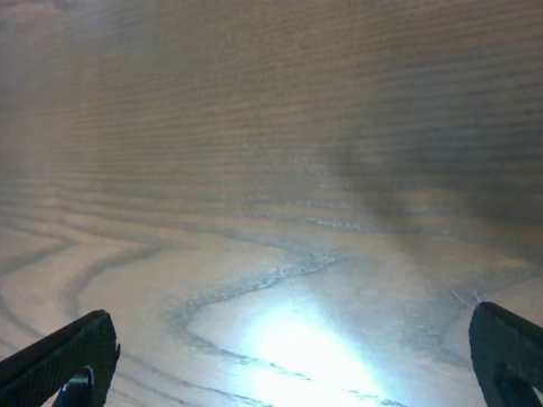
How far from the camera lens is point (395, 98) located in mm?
173

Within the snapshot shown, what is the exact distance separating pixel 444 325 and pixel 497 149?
7.9 centimetres

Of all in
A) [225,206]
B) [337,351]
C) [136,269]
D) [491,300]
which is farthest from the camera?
[136,269]

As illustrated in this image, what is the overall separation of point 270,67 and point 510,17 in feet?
0.379

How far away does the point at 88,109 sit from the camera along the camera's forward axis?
0.267 m

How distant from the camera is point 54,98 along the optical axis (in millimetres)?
285

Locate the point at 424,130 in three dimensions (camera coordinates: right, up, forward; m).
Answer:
(0.071, 0.034, 0.166)

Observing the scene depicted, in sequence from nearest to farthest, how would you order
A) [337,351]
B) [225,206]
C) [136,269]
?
[337,351] < [225,206] < [136,269]

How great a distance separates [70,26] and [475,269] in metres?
0.319

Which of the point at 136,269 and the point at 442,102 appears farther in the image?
the point at 136,269

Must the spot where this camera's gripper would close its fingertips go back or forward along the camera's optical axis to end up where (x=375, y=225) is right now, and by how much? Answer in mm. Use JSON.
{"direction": "forward", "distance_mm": 78}

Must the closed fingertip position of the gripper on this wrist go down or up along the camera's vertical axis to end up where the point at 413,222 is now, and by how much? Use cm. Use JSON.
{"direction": "up", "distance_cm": 2.6}

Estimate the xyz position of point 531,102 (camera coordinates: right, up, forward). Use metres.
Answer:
(0.108, 0.042, 0.148)

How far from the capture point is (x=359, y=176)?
0.178 meters

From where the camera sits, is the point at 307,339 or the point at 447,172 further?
the point at 307,339

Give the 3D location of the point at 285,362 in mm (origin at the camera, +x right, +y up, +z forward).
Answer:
(7, -82, 188)

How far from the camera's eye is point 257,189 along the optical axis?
203mm

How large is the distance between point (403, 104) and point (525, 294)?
9.7 centimetres

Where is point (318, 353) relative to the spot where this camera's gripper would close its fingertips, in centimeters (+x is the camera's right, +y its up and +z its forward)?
(2.0, -4.0, 8.6)

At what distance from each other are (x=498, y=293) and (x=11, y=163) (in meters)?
0.349

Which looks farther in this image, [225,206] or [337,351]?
[225,206]

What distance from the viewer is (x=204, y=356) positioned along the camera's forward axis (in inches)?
8.25

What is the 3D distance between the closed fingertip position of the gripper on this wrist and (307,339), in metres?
0.097

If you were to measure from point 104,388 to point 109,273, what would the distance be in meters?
0.167

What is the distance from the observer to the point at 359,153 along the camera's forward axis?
0.179m

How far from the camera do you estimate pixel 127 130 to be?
9.80 inches

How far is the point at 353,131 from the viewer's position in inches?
7.13
